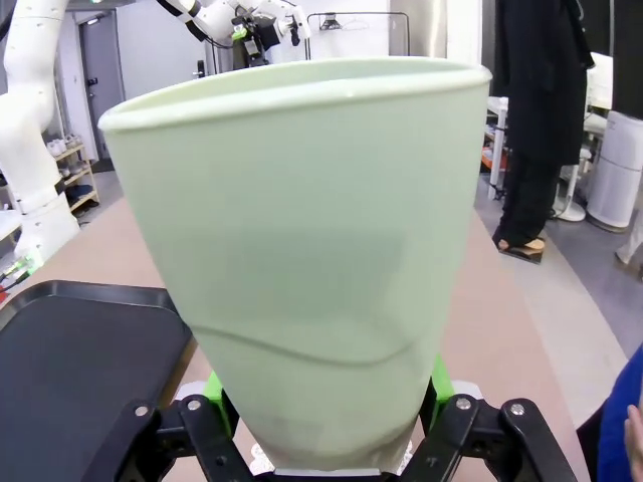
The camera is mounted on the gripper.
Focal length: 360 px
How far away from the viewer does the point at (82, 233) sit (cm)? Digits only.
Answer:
47.2
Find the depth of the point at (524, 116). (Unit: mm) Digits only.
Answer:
1543
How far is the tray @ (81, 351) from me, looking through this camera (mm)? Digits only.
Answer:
260
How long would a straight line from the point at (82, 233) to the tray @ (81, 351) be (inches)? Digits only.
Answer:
11.4
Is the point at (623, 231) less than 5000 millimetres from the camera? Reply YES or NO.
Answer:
YES.
